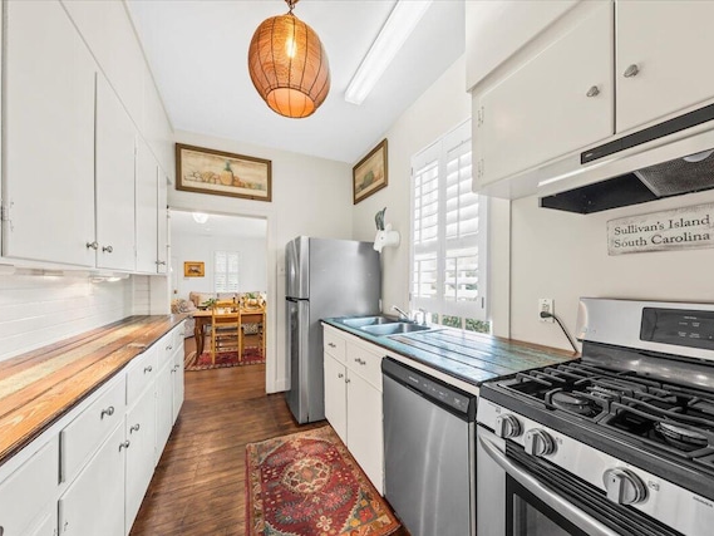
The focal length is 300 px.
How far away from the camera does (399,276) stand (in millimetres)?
2692

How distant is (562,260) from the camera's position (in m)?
1.37

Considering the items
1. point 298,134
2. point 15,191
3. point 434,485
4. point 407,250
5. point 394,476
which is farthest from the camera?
point 298,134

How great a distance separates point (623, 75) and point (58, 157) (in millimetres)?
1902

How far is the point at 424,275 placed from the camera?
232 cm

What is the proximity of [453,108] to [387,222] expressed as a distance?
3.74ft

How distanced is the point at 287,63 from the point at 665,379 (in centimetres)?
185

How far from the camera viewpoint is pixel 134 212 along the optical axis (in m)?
1.96

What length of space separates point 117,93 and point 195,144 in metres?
1.58

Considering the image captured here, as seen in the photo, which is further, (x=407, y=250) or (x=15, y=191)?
(x=407, y=250)

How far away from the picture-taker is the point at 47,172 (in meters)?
1.05

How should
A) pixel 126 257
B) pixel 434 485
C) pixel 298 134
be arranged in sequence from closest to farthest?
pixel 434 485 → pixel 126 257 → pixel 298 134

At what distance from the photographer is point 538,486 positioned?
752 mm

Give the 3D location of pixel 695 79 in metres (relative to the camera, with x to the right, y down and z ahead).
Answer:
(0.85, -0.47, 0.72)

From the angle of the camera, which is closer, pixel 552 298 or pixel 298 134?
pixel 552 298

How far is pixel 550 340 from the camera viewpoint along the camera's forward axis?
142 cm

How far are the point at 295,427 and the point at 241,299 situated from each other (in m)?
4.54

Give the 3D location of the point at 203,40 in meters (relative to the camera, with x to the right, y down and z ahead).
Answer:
(-0.95, -1.42, 1.90)

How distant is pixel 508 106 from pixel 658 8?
464mm

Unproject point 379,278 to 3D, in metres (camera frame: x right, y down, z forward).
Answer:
(0.24, 0.10, 2.97)

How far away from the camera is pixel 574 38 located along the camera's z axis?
977 millimetres

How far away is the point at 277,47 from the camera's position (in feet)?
4.27

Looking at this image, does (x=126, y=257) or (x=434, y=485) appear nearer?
(x=434, y=485)
